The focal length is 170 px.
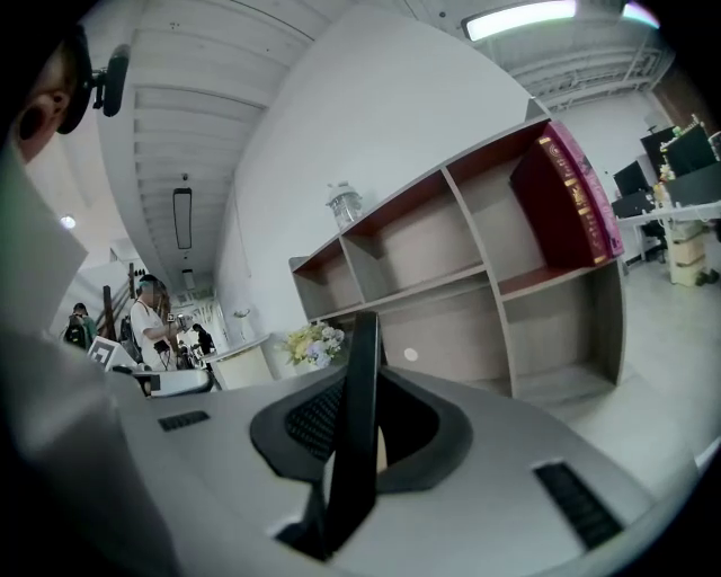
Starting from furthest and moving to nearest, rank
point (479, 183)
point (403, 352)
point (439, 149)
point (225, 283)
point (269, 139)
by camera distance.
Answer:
1. point (225, 283)
2. point (269, 139)
3. point (403, 352)
4. point (439, 149)
5. point (479, 183)

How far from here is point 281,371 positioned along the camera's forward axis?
4.458 ft

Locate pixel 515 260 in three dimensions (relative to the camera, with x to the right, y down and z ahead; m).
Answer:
(0.361, -0.061, 0.329)

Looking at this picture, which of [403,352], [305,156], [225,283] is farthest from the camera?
[225,283]

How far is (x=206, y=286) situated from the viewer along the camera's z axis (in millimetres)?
3745

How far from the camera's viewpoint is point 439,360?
1.610 feet

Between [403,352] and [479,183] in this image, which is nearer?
[479,183]

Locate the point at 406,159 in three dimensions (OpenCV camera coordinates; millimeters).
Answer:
(123, -385, 439)

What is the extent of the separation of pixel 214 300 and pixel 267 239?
4606mm

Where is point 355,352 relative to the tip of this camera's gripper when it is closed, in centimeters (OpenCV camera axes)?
(0.1, -1.1, -0.2)

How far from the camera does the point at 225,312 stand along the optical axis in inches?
112.86

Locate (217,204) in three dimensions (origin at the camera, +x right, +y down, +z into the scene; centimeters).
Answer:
(-205.4, -113.7, 179.3)

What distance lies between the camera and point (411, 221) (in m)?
0.473

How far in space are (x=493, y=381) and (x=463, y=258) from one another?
367 mm

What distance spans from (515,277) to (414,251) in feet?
0.915

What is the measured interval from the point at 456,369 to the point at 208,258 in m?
4.409

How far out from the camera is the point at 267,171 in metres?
0.953

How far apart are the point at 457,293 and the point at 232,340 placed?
14.091 ft

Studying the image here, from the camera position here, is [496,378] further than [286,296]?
No

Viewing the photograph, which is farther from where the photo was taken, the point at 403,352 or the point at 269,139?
the point at 269,139

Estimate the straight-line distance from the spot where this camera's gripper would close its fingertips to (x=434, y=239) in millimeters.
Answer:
433

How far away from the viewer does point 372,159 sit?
503 millimetres

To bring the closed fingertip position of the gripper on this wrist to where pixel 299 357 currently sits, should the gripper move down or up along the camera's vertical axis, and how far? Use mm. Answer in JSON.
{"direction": "down", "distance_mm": 182}

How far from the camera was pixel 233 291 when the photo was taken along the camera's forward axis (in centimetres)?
197.7

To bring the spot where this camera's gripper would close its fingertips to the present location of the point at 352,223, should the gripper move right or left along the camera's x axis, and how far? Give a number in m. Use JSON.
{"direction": "left", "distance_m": 0.029}

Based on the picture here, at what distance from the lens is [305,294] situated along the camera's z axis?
671mm

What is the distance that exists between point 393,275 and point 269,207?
38.36 inches
